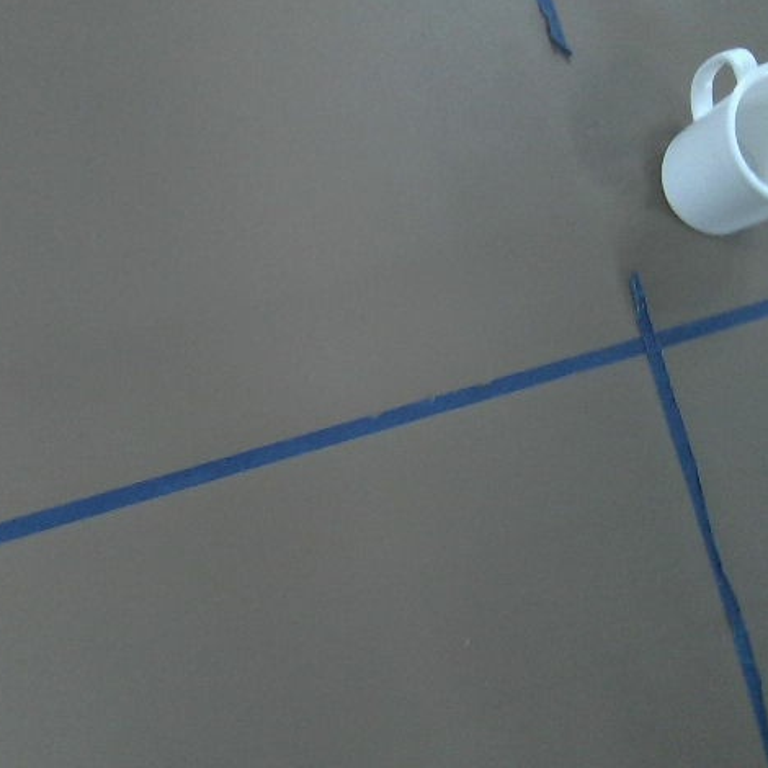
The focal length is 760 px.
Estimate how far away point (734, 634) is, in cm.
40.8
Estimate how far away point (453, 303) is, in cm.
40.6
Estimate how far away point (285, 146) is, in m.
0.402
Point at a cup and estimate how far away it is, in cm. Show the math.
Position in the image: (713, 178)
Edge pixels: (750, 53), (750, 224)
Span in pixels = 224 - 53 = 171 px
True span ~ 8.5 cm
Distance = focal length * true span / span in pixels = 760 * 8.5 / 171 = 37.8 cm
